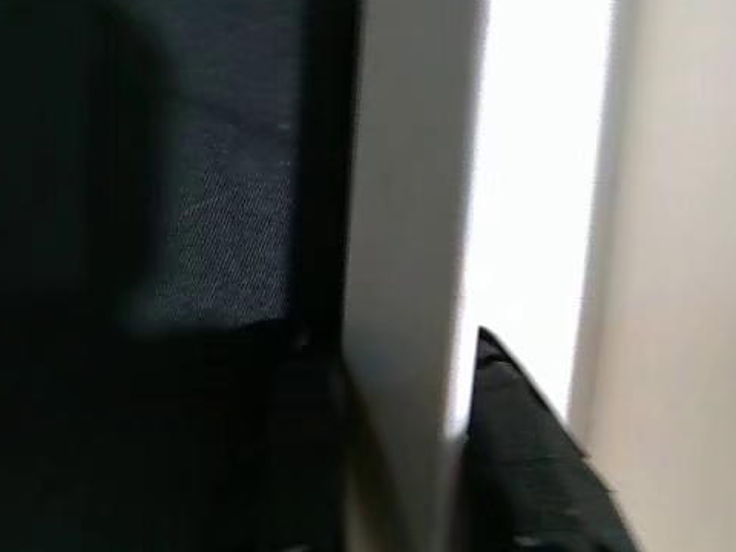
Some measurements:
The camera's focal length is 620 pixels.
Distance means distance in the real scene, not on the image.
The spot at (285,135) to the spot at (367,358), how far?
approximately 0.039 meters
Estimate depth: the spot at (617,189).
approximately 0.142 meters
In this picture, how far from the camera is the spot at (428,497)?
approximately 0.072 meters
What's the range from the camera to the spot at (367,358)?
approximately 0.081 meters
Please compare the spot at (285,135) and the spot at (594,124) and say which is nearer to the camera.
the spot at (285,135)
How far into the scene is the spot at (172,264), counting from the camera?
approximately 0.094 meters
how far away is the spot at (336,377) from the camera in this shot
approximately 0.080 meters
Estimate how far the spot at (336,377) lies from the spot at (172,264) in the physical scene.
approximately 0.033 meters
